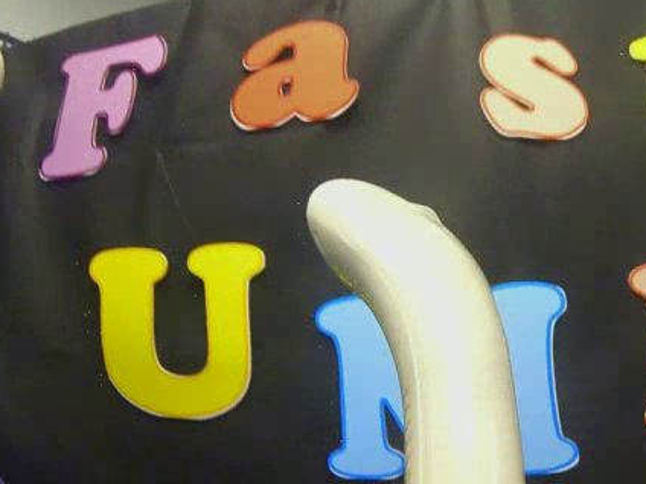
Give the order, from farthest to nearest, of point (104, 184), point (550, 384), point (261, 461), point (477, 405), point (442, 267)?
point (104, 184)
point (261, 461)
point (550, 384)
point (442, 267)
point (477, 405)

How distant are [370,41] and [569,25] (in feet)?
1.21

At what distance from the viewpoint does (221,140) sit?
0.85 meters

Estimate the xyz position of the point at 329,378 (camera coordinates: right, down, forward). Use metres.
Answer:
(0.003, 0.223, 0.697)

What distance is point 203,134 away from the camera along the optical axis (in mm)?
861

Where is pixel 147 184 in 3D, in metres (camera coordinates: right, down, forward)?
(-0.318, -0.116, 0.850)

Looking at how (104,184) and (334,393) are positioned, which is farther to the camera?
(104,184)

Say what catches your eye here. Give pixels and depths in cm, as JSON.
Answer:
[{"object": "garment steamer", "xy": [448, 437], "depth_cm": 10.6}]

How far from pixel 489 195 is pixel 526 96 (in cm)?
21.5

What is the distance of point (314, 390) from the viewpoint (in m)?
0.70

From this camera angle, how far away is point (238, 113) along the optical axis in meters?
0.86

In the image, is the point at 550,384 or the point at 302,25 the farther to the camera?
the point at 302,25

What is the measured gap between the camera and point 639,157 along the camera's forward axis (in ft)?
2.16

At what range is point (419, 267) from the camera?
0.14 metres

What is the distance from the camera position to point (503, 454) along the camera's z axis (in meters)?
0.10

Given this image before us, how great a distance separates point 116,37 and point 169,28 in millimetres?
135

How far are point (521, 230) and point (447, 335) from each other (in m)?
0.61

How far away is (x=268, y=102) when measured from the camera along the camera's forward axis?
0.85m
